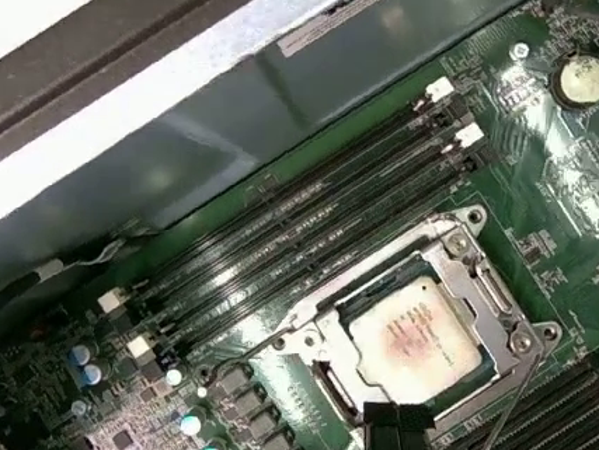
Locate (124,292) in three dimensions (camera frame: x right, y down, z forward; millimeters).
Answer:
(-66, 25, 220)

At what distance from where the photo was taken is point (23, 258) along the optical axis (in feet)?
0.550

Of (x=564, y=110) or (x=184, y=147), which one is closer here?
(x=184, y=147)

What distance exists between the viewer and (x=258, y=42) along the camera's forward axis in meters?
0.077

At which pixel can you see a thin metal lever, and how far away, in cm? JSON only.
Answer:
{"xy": [505, 418], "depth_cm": 21.7}

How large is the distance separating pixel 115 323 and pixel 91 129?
0.152m

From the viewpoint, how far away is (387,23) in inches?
5.66

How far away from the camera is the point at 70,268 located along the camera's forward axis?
0.687 feet

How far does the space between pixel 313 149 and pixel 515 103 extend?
8.4cm

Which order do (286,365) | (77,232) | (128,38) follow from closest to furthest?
(128,38) < (77,232) < (286,365)

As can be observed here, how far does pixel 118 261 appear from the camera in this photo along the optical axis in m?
0.232

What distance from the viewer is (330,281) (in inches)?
8.83

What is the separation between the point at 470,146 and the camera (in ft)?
0.698

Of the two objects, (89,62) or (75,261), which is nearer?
(89,62)

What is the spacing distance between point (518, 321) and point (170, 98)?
18.1 cm

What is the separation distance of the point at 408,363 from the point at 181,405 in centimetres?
9.3

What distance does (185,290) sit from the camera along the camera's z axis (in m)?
0.230

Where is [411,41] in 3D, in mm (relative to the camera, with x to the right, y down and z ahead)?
(37, -61, 179)
